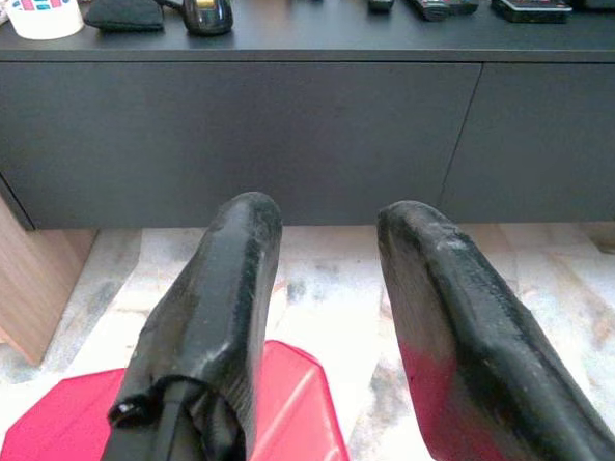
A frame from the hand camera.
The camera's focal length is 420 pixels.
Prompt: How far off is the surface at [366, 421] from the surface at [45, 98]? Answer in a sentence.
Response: The direct distance between the surface at [45, 98] and the surface at [366, 421] works out to 29.2 inches.

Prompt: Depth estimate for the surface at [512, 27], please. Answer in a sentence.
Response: The surface at [512, 27] is at a depth of 25.9 inches.

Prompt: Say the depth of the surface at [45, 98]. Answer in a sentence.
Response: From the look of it, the surface at [45, 98] is 23.9 inches from the camera.

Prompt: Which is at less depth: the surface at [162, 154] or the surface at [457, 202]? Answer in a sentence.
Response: The nearer to the camera, of the surface at [162, 154] and the surface at [457, 202], is the surface at [162, 154].

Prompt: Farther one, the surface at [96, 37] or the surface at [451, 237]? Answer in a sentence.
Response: Between the surface at [451, 237] and the surface at [96, 37], the one that lies farther from the camera is the surface at [96, 37].

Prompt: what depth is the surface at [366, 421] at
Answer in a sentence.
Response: In this image, the depth of the surface at [366, 421] is roughly 30.2 inches.

